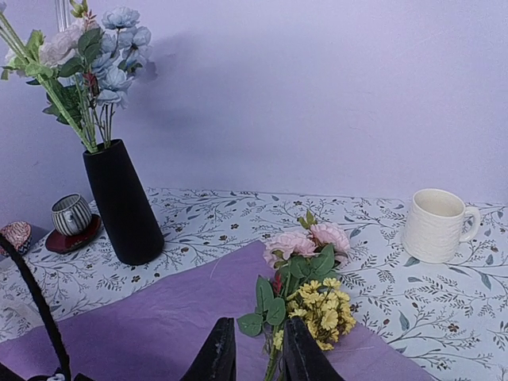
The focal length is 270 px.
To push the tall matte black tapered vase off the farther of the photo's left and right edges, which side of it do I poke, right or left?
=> left
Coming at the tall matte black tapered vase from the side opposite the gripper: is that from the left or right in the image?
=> left
